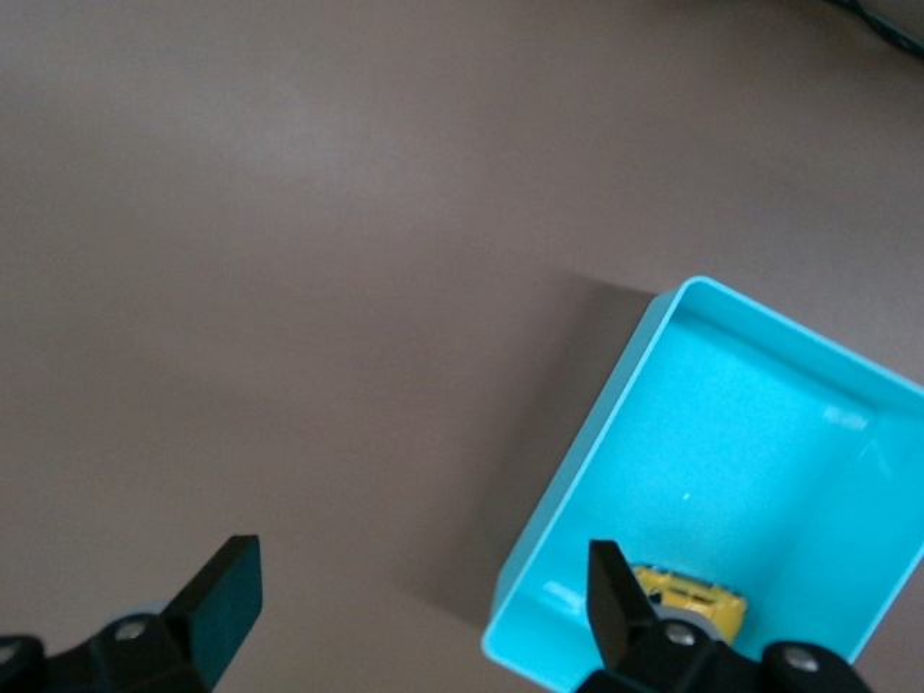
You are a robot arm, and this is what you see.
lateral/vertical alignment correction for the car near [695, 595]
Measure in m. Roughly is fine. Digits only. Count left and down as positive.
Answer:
-0.21, +0.18
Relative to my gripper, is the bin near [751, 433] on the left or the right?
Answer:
right
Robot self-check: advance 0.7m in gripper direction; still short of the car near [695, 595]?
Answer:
No
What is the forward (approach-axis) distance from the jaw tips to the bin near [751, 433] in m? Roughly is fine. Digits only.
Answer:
0.31
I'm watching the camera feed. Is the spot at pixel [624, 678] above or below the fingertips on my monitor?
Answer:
Below
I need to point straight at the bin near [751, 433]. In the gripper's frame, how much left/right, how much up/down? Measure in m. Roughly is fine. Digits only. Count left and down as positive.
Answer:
-0.26, +0.05
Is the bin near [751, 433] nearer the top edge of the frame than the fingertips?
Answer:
Yes
